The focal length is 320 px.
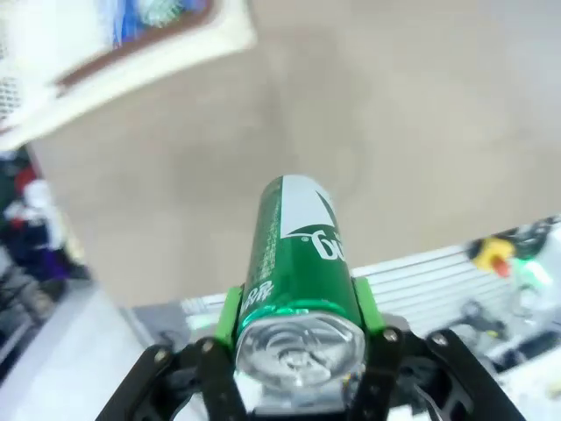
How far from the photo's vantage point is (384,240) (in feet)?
1.558

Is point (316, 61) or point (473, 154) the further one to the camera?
point (473, 154)

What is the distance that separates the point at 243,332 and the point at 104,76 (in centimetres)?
42.2

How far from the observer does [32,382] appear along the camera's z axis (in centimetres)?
91.1

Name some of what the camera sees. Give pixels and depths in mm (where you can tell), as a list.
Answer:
- blue can (145,17): 296 mm
- basket (132,53)

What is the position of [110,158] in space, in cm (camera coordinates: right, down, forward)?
(-25.6, -8.6, 42.5)

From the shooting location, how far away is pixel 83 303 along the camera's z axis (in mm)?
1488

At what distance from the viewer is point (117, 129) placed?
40.5cm

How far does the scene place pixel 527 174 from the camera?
415mm

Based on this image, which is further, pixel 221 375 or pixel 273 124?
pixel 273 124

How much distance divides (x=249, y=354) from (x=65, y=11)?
50.9cm

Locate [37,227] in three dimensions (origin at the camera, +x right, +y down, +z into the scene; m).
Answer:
(-1.185, 0.058, 1.220)

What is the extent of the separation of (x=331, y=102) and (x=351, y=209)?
0.512 feet

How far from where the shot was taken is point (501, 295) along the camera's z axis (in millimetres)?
683

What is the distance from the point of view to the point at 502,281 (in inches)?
26.29

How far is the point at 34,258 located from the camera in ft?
4.028

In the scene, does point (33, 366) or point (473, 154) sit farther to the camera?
point (33, 366)

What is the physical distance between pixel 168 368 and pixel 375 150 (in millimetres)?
385
